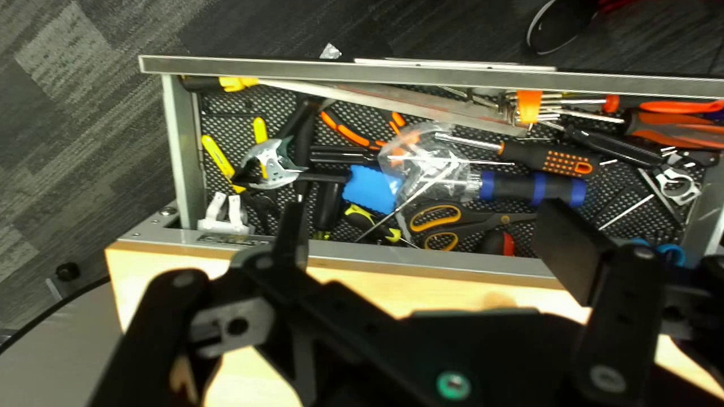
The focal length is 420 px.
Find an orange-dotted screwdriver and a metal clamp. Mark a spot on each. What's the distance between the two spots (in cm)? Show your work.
Orange-dotted screwdriver: at (546, 158), depth ≈ 52.1 cm
Metal clamp: at (271, 163), depth ≈ 52.4 cm
Offset in the image plane ≈ 34.6 cm
Depth offset = 52.4 − 52.1 = 0.3 cm
Straight-line distance = √(offset in the image plane² + depth offset²) = √(34.6² + 0.3²) = 34.6 cm
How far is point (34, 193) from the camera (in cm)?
150.5
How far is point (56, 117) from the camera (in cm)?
139.7
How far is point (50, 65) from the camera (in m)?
1.336
